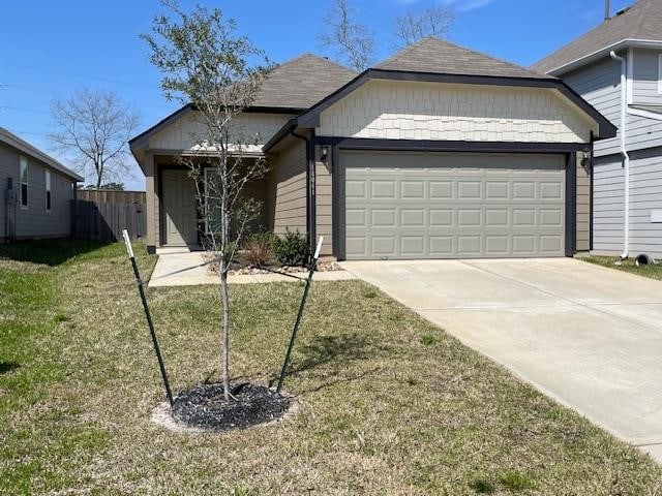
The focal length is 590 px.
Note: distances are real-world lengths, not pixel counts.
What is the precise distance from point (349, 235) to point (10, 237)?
10.3 metres

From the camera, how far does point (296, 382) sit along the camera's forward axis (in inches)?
191

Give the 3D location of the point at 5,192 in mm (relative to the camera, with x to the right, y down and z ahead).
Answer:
(-8860, -1507, 16047)

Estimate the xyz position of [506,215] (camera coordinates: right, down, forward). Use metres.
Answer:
(3.63, -0.67, 12.19)

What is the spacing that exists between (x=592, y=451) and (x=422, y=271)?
6.91 meters

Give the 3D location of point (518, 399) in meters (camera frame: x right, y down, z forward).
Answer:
(1.41, 1.14, 4.42)

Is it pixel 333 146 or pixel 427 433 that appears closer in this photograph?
pixel 427 433

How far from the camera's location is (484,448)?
3551 millimetres

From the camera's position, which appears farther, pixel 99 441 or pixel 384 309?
pixel 384 309

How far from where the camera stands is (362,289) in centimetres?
859

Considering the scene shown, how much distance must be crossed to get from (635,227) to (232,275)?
9072mm

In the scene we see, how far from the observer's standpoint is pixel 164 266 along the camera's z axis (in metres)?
11.7

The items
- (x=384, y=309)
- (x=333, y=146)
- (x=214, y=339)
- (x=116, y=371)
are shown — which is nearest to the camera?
(x=116, y=371)

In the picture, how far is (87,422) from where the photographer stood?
3.99 m

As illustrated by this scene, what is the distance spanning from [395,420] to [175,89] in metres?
2.80

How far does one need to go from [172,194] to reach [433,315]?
11.7 m

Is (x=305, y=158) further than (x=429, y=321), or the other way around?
(x=305, y=158)

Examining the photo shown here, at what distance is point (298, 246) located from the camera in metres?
11.2

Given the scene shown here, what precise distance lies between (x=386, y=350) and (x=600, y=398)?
1.98 m

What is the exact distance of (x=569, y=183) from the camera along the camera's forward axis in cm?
1231

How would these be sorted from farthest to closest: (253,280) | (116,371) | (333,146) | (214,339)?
1. (333,146)
2. (253,280)
3. (214,339)
4. (116,371)

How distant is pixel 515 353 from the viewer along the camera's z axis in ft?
18.5

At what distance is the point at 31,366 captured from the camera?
5215 millimetres
